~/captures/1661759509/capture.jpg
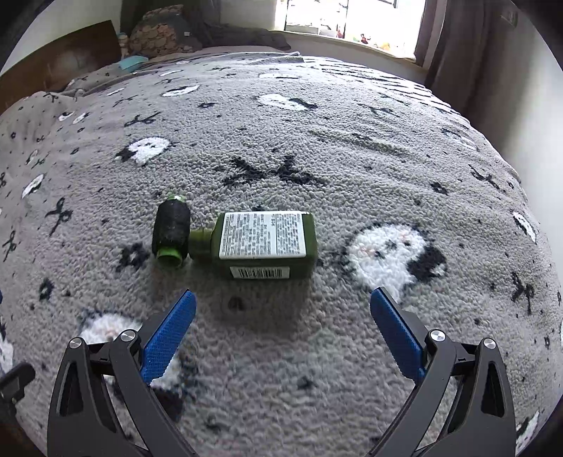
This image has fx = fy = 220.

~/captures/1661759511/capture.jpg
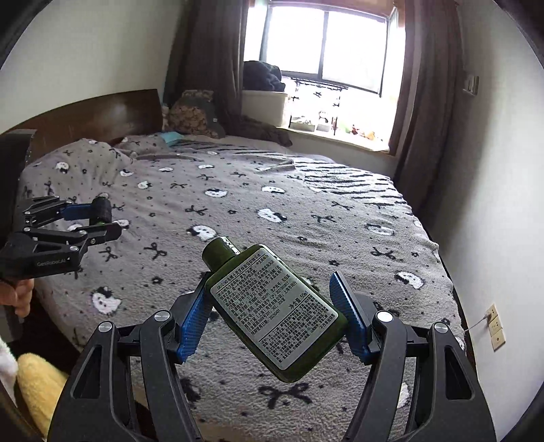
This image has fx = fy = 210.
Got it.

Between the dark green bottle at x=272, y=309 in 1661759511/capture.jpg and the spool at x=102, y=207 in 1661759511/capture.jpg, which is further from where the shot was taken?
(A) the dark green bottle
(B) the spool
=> B
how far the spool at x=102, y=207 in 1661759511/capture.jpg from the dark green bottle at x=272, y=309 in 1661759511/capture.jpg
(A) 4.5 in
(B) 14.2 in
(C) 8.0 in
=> C
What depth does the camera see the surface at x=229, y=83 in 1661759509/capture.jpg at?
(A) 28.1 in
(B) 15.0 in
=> B
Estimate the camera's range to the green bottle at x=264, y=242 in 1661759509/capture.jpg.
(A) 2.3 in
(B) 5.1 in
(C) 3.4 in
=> B
